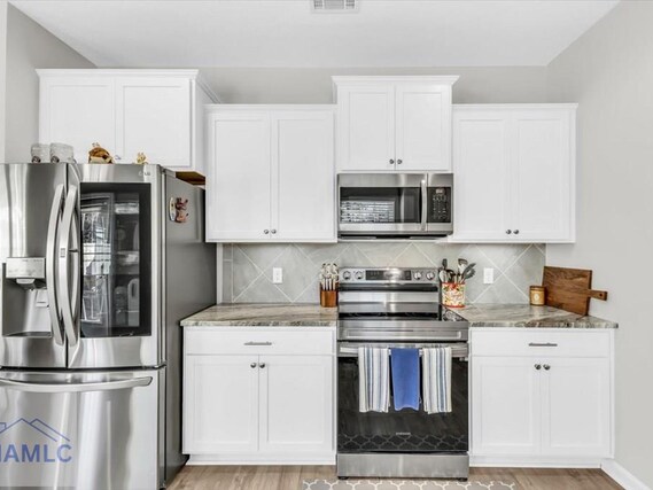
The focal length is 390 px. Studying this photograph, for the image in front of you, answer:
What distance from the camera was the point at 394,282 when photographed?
2.98m

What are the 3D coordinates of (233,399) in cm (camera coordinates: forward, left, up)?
(241, 56, -94)

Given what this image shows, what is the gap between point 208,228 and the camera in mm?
2780

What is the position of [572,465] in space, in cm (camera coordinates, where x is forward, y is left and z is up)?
(239, -152, -137)

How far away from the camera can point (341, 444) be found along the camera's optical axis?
2348 mm

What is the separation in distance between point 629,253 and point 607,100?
95 cm

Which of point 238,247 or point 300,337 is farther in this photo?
point 238,247

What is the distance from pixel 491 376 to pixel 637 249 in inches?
42.5

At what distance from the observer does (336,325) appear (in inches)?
94.2

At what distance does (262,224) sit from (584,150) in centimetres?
224

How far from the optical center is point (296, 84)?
3.12m

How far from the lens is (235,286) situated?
10.2 feet

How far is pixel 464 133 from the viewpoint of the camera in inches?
107

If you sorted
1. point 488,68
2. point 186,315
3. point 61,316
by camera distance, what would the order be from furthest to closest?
1. point 488,68
2. point 186,315
3. point 61,316

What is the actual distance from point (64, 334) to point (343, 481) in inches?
68.7

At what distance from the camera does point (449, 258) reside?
305cm

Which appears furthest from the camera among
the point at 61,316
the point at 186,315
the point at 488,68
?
the point at 488,68

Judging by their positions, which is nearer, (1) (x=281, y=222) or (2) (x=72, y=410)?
(2) (x=72, y=410)

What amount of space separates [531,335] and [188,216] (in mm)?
2256

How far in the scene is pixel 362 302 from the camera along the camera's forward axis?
2.99 meters

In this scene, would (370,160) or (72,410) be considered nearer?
(72,410)

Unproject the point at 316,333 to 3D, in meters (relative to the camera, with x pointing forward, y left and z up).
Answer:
(2.40, 0.06, -0.54)

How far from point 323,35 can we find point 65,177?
5.88 feet
